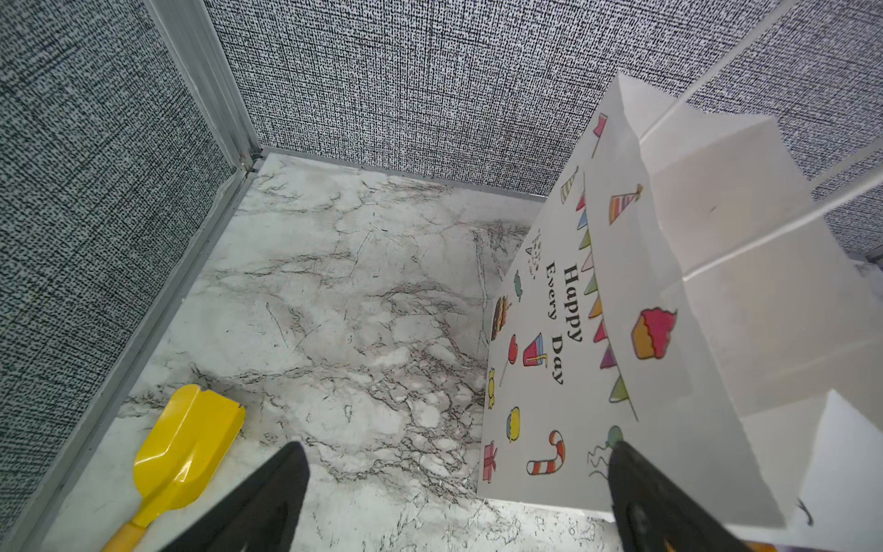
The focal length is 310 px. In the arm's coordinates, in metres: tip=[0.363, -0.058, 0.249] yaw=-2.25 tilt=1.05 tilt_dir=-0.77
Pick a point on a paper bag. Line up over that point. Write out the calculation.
Paper bag: pixel (697, 369)
Going straight down, the gripper lands at: (412, 486)
Offset right in the picture: about 0.078 m
Offset up in the picture: about 0.024 m
Picture right, in the arm's axes = (cos(yaw), sin(yaw)) = (cos(-2.25), sin(-2.25)) = (-0.628, -0.778)
Picture up, in the arm's axes = (-sin(yaw), cos(yaw)) = (0.778, -0.628)
Move = offset right * picture right + offset up * picture up = 0.078 * (-0.628, -0.778) + 0.024 * (0.778, -0.628) = (-0.030, -0.076) m
Goal = tip + move = (0.363, -0.058) + (-0.030, -0.076) = (0.333, -0.134) m
Distance to move = sqrt((-0.030)^2 + (-0.076)^2) = 0.082 m
Already lined up (within 0.02 m)? 0.082 >= 0.02, so no
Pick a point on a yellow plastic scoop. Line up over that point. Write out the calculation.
Yellow plastic scoop: pixel (200, 420)
Going straight down, the gripper lands at: (412, 486)
Offset right in the picture: about -0.197 m
Offset up in the picture: about 0.048 m
Picture right, in the arm's axes = (cos(yaw), sin(yaw)) = (cos(-2.25), sin(-2.25)) = (-0.628, -0.778)
Picture up, in the arm's axes = (-sin(yaw), cos(yaw)) = (0.778, -0.628)
Move = offset right * picture right + offset up * picture up = -0.197 * (-0.628, -0.778) + 0.048 * (0.778, -0.628) = (0.161, 0.123) m
Goal = tip + move = (0.363, -0.058) + (0.161, 0.123) = (0.524, 0.065) m
Distance to move = sqrt(0.161^2 + 0.123^2) = 0.203 m
Already lined up (within 0.02 m)? 0.203 >= 0.02, so no
